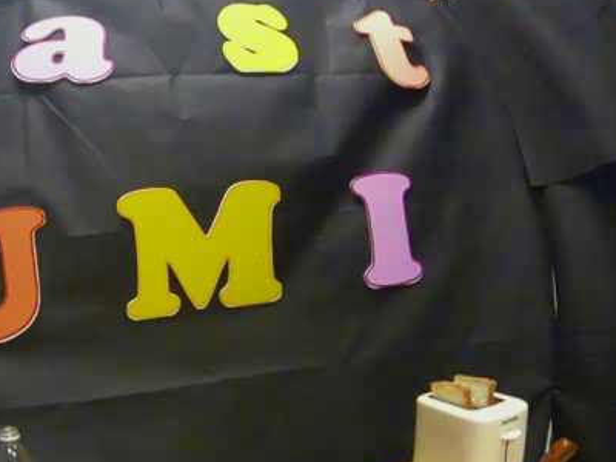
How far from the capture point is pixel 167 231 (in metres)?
0.902

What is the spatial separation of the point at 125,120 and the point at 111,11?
12.76 inches

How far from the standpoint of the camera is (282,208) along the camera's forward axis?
0.994 m

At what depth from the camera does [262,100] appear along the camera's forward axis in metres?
1.015

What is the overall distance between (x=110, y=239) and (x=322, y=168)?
465 millimetres

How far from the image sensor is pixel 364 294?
1054mm

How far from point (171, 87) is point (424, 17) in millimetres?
704

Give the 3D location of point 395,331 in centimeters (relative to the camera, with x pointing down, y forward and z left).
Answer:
(23.3, 105.7, -20.0)

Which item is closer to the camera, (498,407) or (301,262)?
(498,407)

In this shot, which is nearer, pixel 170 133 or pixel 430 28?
pixel 170 133

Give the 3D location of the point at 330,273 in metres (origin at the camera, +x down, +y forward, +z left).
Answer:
(0.096, 1.033, -0.047)

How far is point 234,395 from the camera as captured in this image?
0.928 meters

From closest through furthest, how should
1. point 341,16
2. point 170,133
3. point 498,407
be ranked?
point 498,407, point 170,133, point 341,16

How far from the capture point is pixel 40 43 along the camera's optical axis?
87.2 cm

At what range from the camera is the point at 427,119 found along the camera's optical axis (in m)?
1.100

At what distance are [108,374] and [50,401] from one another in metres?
0.127

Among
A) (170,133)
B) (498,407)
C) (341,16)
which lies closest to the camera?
(498,407)

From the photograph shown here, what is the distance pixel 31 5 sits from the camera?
887mm

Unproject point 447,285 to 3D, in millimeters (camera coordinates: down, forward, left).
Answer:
(118, 1077, -320)

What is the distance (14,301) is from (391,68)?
1.015m

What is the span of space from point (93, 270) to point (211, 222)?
25.0 cm

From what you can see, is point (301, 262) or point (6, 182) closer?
point (6, 182)

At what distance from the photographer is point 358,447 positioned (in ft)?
3.330
